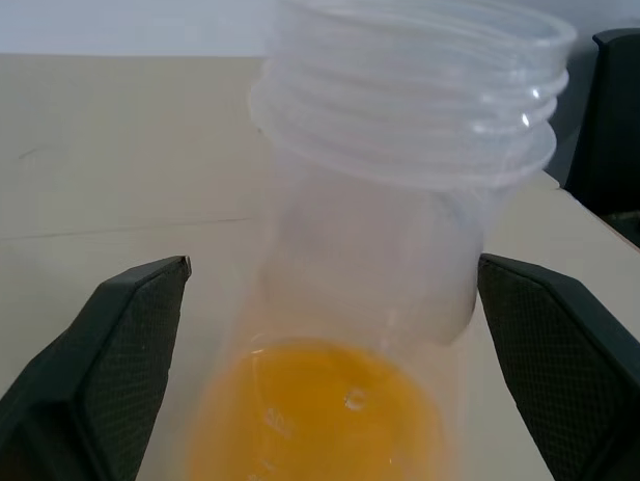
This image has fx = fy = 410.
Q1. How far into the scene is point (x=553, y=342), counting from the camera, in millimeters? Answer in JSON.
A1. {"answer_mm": 70}

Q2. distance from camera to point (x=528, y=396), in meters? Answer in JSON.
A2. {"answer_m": 0.075}

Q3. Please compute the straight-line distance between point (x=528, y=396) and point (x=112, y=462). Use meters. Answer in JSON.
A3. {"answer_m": 0.071}

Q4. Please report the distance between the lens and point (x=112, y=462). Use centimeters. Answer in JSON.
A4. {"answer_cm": 6.0}

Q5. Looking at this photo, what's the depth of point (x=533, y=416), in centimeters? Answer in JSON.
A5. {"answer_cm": 7.3}

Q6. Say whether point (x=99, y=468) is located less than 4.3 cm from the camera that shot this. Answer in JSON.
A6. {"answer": false}

